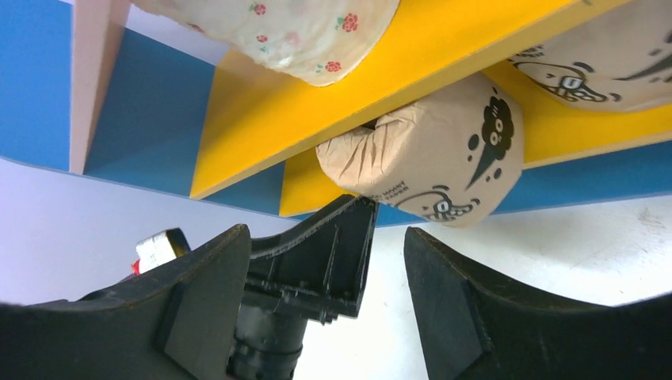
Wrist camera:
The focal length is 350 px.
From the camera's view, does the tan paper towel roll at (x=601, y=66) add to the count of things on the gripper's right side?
Yes.
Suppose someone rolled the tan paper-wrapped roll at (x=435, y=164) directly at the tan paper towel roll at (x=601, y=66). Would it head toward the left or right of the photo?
Right.
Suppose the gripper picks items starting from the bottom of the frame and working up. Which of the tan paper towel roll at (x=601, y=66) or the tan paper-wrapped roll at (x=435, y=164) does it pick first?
The tan paper-wrapped roll.
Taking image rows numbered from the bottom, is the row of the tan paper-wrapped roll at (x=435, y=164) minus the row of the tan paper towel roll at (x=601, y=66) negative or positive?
Negative.
